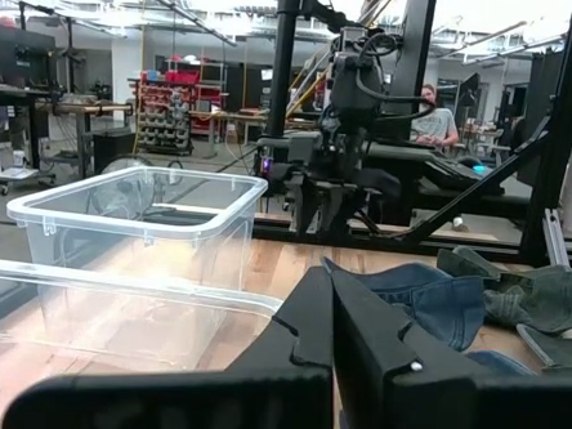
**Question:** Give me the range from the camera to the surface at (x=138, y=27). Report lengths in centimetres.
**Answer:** around 487.8cm

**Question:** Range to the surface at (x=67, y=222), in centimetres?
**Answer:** around 38.6cm

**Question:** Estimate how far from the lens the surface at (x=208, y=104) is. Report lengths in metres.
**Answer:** around 4.870m

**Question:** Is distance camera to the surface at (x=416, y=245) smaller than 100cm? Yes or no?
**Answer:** yes

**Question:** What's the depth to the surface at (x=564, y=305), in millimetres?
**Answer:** around 520mm

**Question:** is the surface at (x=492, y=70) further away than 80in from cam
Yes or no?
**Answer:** yes

